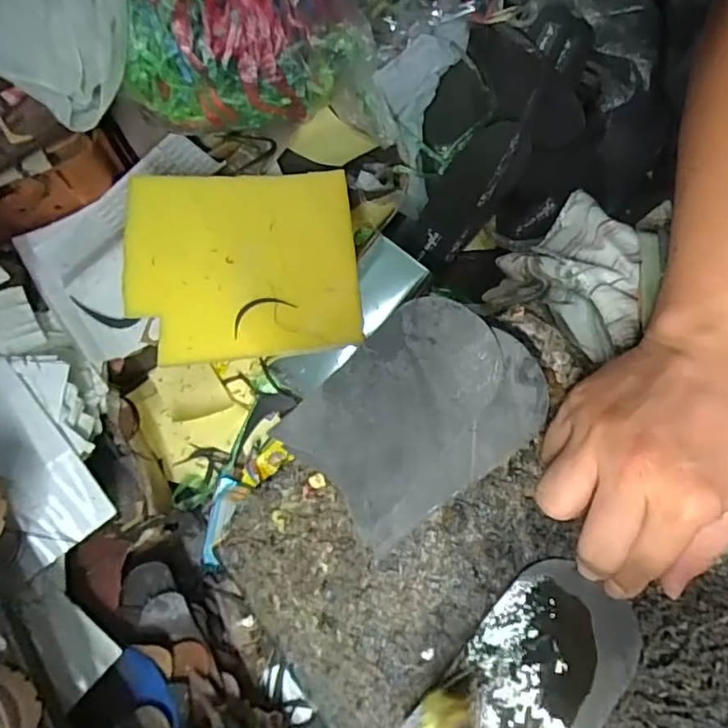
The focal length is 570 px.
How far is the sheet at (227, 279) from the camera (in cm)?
70.1
